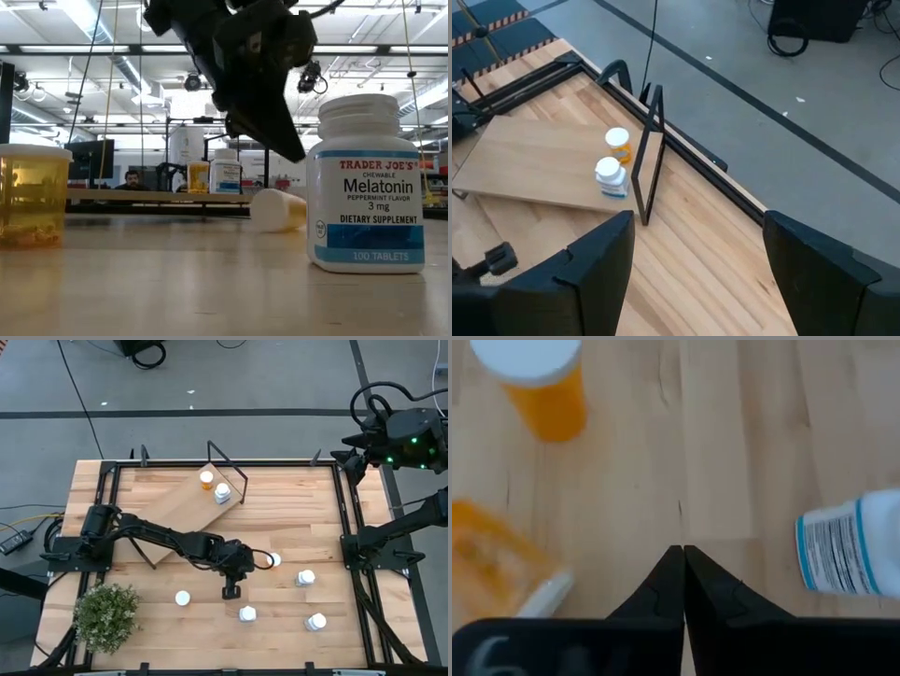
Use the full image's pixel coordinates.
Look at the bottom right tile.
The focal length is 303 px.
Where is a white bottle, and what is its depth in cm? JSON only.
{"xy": [880, 555], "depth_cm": 13.2}
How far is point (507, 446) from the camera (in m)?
0.18
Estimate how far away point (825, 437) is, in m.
0.21
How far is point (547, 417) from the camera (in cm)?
15.5
